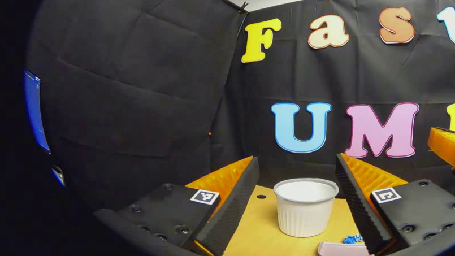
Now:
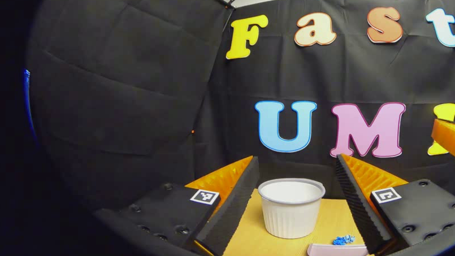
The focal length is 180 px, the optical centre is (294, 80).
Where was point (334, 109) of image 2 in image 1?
[349, 110]
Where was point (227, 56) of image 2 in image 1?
[242, 60]
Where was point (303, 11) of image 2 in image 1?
[315, 14]
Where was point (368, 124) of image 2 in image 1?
[382, 124]
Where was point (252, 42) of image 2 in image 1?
[266, 46]
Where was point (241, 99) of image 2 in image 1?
[257, 102]
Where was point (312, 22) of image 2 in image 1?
[324, 24]
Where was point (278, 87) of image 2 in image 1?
[294, 90]
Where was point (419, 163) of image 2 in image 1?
[432, 162]
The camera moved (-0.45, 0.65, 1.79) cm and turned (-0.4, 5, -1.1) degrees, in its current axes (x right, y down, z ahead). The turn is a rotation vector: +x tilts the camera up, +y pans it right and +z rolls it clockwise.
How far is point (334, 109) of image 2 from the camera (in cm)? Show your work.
Same point in image 1: (349, 110)
Lens distortion: too large to triangulate
Depth ≈ 80.3 cm
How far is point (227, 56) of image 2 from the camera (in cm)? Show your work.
Same point in image 1: (242, 60)
Lens distortion: too large to triangulate
Depth ≈ 101.6 cm
